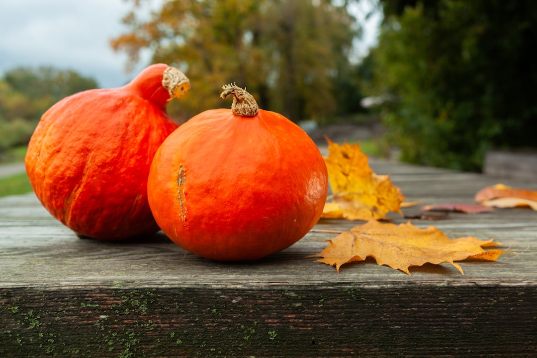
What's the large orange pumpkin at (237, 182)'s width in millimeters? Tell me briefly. Somewhere near 159 mm.
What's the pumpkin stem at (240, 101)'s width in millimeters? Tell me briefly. Somewhere near 22 mm.
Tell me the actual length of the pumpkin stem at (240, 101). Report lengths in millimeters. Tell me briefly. Maybe 39 mm.
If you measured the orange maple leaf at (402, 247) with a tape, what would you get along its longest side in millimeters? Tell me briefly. around 183 mm
